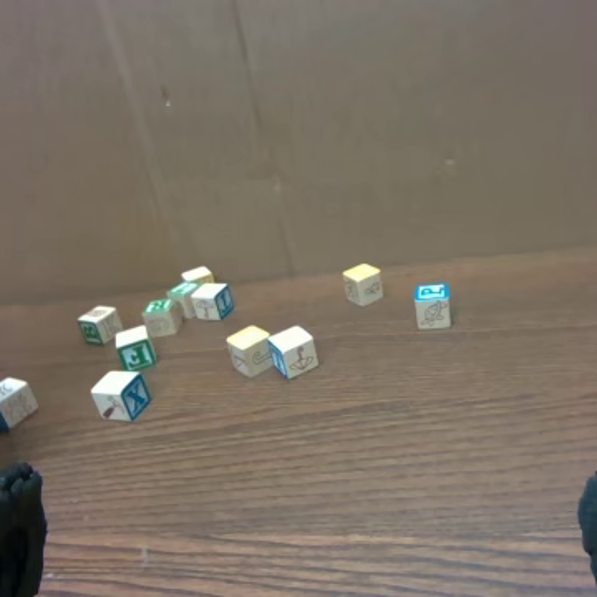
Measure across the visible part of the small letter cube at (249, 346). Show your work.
Physical span ≈ 3.9 cm
Edges: (241, 330), (261, 370)
Apparent span = √((261 - 241)² + (370 - 330)²) = 45 px
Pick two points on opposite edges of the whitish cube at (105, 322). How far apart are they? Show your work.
Physical span ≈ 4.4 cm
Edges: (81, 331), (120, 318)
Apparent span = √((120 - 81)² + (331 - 318)²) = 41 px
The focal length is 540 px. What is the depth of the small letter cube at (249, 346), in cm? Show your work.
Distance = focal length · physical span / apparent span = 540 · 3.9 / 45 = 46.8 cm
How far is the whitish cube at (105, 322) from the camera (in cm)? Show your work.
Distance = focal length · physical span / apparent span = 540 · 4.4 / 41 = 58.0 cm
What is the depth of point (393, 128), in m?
0.565
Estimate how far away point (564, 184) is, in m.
0.566
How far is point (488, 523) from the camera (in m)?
0.295
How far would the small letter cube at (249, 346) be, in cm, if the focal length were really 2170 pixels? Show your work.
Distance = focal length · physical span / apparent span = 2170 · 3.9 / 45 = 188.1 cm
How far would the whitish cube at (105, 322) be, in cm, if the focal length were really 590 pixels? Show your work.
Distance = focal length · physical span / apparent span = 590 · 4.4 / 41 = 63.3 cm
